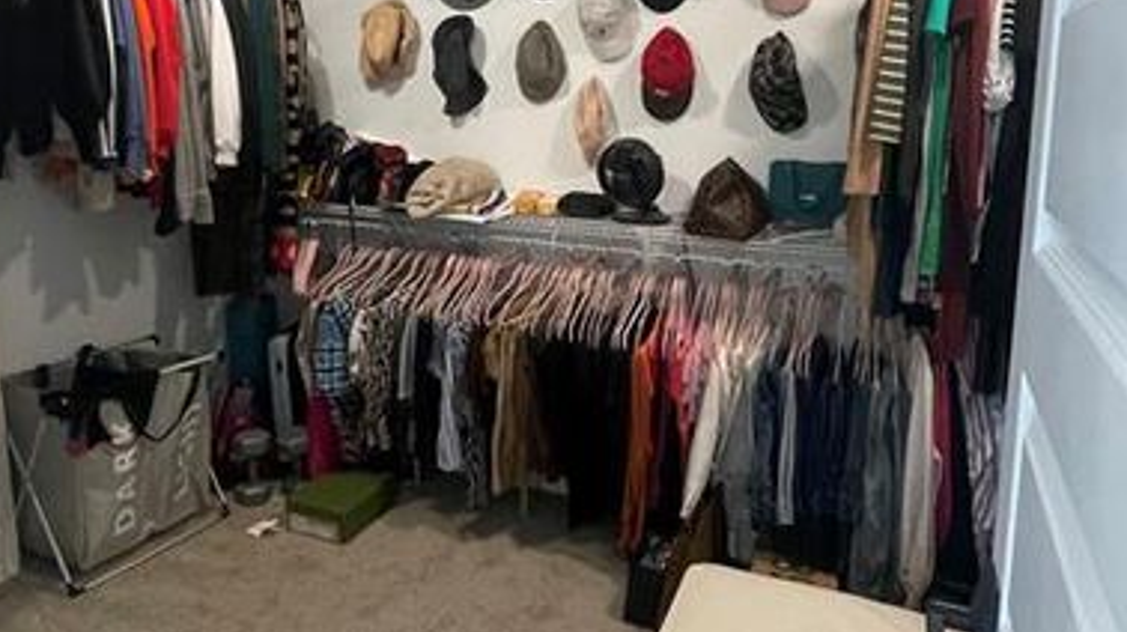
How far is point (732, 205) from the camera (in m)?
2.594
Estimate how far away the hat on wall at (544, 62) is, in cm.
300.0
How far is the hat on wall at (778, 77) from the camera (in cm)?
266.2
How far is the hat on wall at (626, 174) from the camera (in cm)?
287.1
